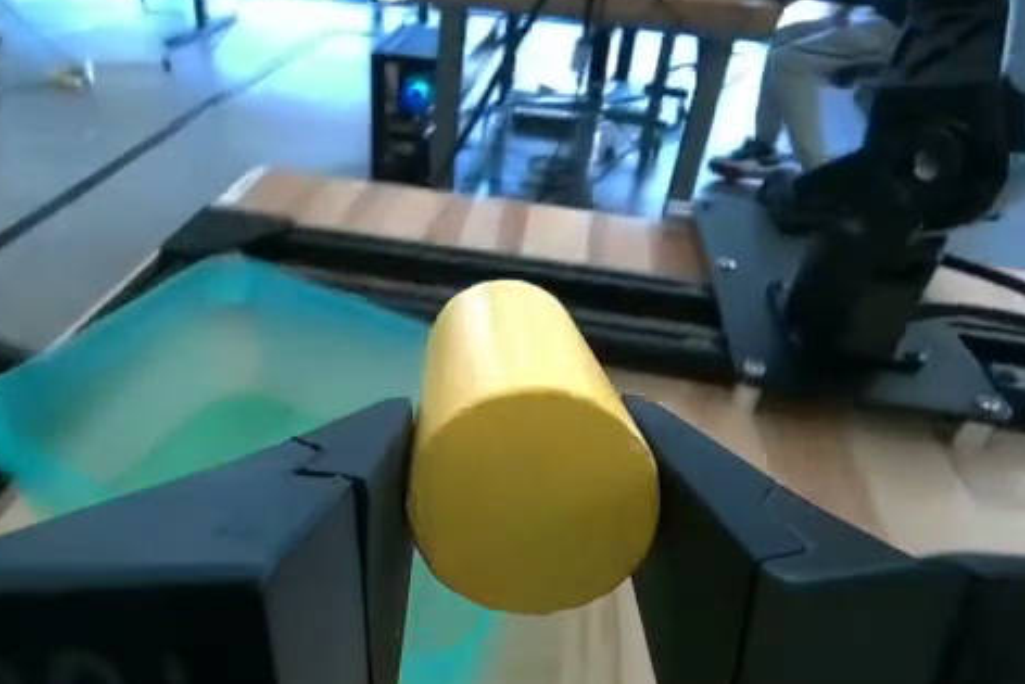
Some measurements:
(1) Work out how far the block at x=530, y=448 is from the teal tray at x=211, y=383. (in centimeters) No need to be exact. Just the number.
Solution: 26
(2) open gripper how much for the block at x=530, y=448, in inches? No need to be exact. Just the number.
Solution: 1
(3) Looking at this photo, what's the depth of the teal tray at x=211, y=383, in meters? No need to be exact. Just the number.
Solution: 0.32
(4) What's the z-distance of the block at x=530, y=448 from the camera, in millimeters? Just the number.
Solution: 84
